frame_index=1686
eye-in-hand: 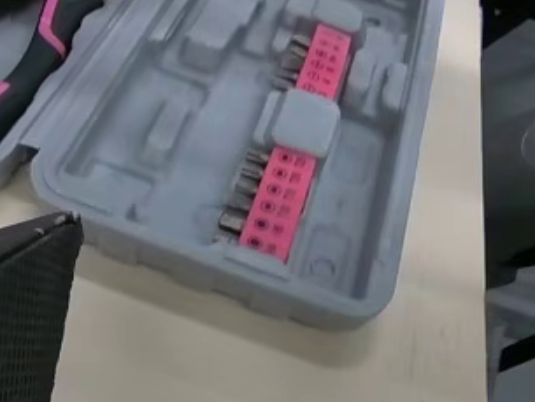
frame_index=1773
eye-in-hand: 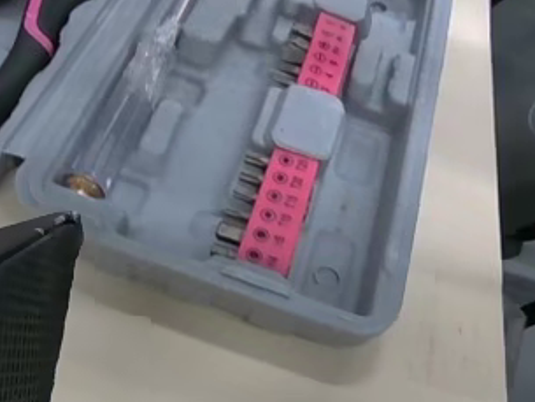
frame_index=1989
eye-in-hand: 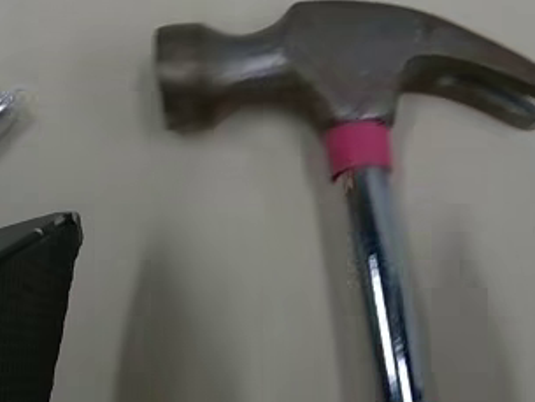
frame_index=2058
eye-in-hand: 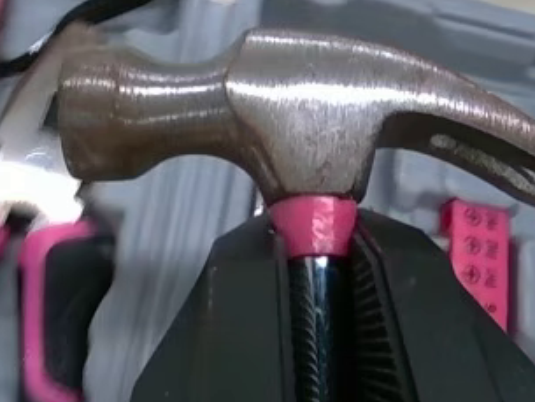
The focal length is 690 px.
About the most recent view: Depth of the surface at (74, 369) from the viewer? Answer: Around 0.162 m.
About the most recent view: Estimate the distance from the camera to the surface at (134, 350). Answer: Around 0.164 m.
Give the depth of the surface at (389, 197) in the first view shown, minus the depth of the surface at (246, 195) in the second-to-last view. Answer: 0.101 m.
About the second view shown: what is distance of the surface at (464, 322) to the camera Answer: Around 0.224 m.
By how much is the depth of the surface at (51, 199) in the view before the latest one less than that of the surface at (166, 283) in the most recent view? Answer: 0.036 m.
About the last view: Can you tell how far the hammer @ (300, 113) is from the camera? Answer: Around 0.095 m.
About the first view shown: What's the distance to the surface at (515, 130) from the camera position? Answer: Around 0.454 m.
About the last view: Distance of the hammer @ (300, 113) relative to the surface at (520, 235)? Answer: Around 0.115 m.
